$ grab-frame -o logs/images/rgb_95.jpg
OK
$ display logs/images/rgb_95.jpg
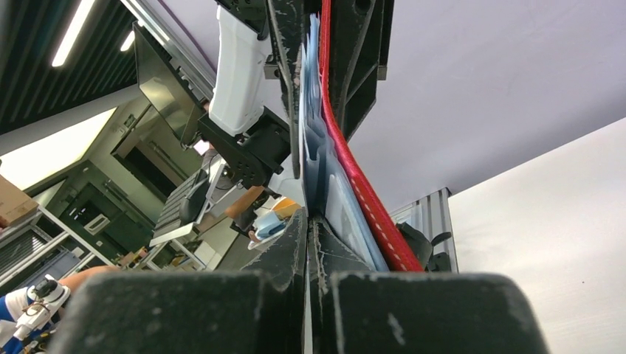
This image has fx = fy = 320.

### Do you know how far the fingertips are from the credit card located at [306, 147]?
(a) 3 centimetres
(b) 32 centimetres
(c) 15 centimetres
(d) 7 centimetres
(a) 3 centimetres

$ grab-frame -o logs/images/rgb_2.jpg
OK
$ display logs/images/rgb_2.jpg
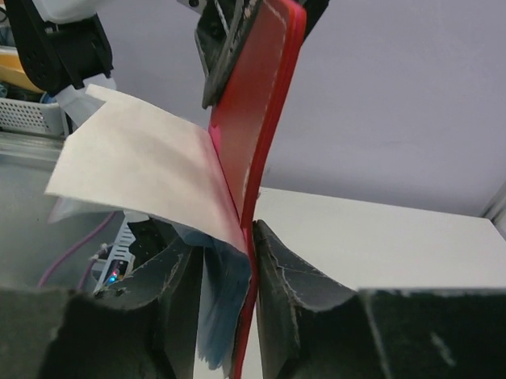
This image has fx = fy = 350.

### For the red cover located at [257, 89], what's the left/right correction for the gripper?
right 1 centimetre

